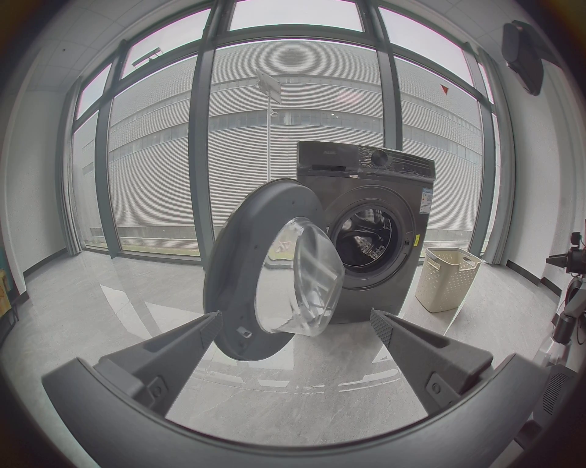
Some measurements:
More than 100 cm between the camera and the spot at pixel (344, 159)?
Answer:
no
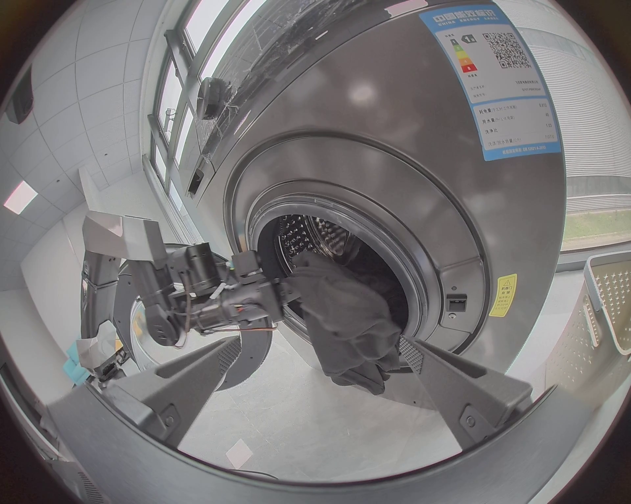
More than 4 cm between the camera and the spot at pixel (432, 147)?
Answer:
yes
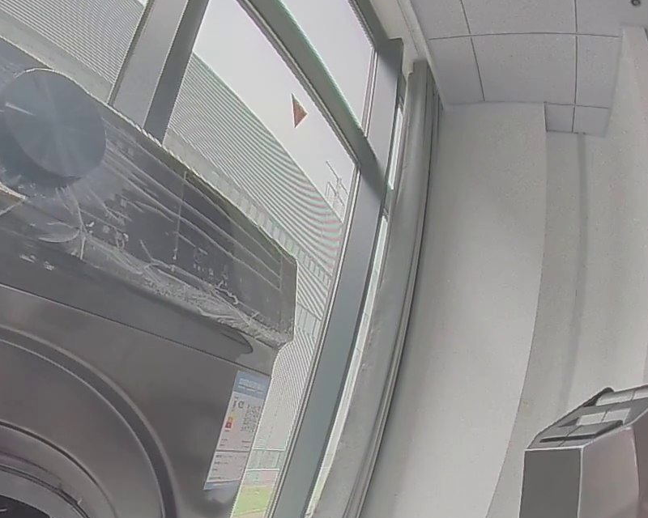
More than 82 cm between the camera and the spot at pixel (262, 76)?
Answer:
yes
